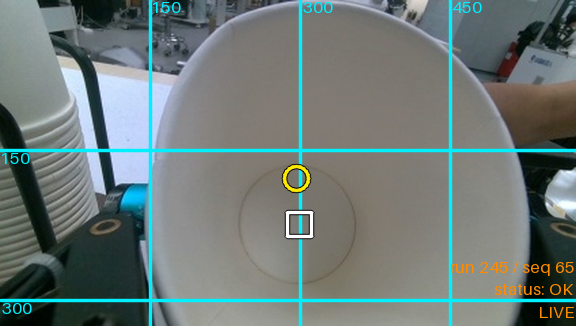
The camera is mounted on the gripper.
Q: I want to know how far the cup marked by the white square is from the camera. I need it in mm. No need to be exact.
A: Roughly 126 millimetres from the viewpoint.
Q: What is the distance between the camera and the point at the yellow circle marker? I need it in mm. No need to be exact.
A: Around 133 millimetres.
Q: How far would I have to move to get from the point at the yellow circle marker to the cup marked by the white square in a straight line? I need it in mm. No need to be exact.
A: approx 20 millimetres
